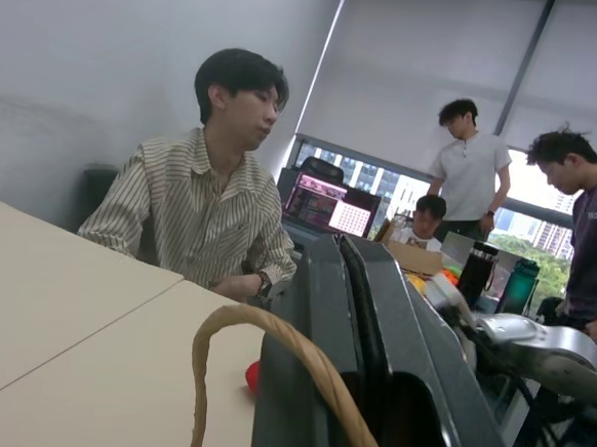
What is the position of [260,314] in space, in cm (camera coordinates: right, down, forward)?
(-0.6, 1.4, 6.4)

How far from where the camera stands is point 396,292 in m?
0.071

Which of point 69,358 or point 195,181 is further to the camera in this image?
point 195,181

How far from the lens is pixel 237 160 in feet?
3.326

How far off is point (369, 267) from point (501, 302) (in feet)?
3.720

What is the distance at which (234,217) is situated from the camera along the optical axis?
996 mm

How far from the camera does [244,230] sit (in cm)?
103.0

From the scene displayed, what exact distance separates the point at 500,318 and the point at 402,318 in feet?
1.436

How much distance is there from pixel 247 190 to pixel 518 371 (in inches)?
29.27

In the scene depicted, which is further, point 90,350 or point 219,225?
point 219,225

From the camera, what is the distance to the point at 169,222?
3.037 feet

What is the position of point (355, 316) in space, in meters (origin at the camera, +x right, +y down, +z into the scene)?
(0.010, 0.016, 0.068)

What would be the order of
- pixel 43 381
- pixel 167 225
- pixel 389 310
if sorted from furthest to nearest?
pixel 167 225 → pixel 43 381 → pixel 389 310

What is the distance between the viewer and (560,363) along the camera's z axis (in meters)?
0.400

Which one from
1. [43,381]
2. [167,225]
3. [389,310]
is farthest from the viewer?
[167,225]

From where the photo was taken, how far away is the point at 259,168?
3.541 ft

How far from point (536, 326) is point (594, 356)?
5.6 centimetres

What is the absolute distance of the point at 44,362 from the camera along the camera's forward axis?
380mm

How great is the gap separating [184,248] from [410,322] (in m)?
0.932

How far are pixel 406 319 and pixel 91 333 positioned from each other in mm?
475

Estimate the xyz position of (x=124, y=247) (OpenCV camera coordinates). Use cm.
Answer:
(-36.0, 5.0, 83.2)

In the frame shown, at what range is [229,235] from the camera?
1.000 m
